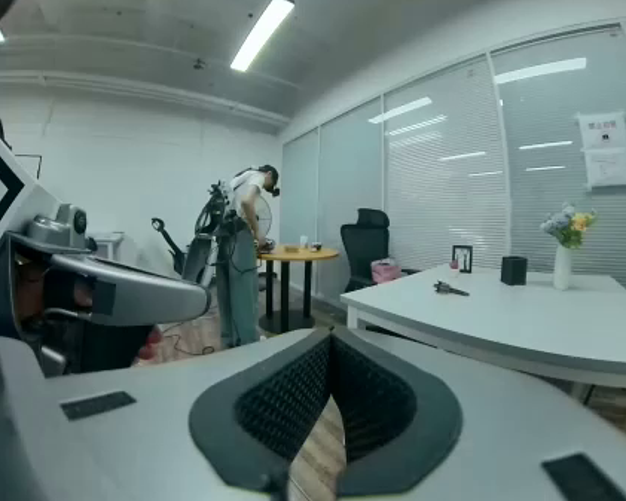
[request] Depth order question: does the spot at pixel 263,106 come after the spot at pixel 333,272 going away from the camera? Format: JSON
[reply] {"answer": true}
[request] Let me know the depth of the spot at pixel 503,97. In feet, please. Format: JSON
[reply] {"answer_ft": 3.4}
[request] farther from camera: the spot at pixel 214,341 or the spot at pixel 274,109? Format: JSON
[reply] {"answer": "spot at pixel 274,109"}
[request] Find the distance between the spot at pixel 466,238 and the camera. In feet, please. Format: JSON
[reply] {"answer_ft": 4.8}
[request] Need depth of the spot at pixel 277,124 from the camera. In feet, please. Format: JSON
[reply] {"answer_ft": 11.3}
